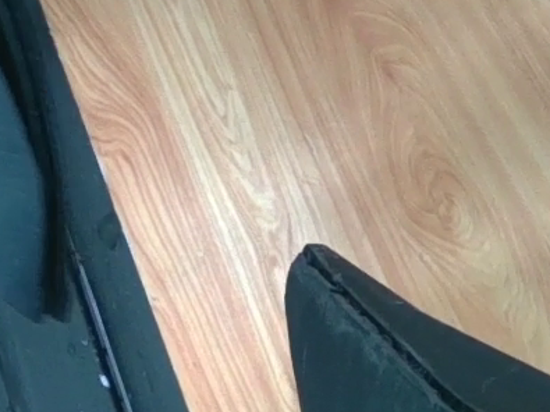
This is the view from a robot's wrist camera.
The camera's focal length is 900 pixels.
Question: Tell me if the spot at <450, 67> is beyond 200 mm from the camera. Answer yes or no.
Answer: Yes.

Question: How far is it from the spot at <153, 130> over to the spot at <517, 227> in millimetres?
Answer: About 204 mm.

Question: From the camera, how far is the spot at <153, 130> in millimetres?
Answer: About 527 mm.

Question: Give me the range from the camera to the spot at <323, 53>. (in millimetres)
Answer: About 509 mm.

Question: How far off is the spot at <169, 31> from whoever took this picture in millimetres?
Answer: About 536 mm.

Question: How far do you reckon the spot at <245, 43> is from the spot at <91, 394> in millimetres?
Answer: About 219 mm.

